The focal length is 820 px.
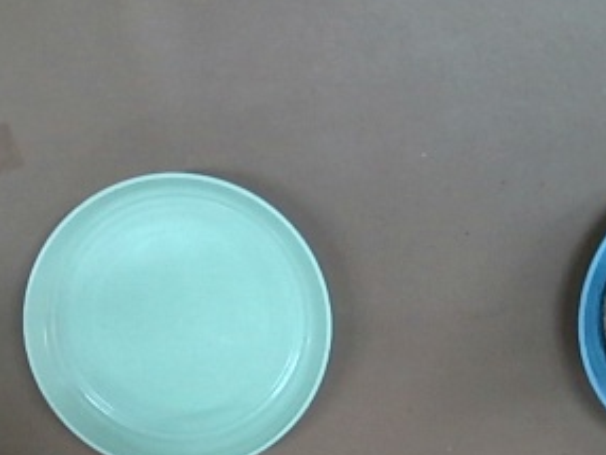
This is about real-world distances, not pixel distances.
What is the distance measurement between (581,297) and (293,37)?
0.806 feet

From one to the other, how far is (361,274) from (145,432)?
180 mm

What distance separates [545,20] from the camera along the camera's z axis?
546mm

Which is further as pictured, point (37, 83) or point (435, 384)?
point (435, 384)

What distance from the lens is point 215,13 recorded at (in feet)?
1.735

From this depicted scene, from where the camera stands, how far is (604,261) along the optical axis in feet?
1.820

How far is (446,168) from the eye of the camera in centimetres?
55.0

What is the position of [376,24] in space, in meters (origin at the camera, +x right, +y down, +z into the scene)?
(0.044, -0.124, 0.538)

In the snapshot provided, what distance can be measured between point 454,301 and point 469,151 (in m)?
0.098

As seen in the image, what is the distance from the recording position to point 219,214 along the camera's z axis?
528mm

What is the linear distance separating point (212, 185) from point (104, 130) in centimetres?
8.1

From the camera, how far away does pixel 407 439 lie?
0.566 metres

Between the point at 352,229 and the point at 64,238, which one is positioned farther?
the point at 352,229

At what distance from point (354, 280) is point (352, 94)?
11.9cm

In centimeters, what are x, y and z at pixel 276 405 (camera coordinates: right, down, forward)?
(-1.8, 11.9, 54.2)

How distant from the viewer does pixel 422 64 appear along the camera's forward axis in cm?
54.3

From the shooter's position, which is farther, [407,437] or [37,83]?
[407,437]

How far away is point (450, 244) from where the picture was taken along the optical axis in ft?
1.821

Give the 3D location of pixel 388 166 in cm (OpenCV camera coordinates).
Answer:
(5.4, -3.8, 54.7)

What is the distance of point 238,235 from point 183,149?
0.217 ft

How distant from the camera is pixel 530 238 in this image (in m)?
0.559
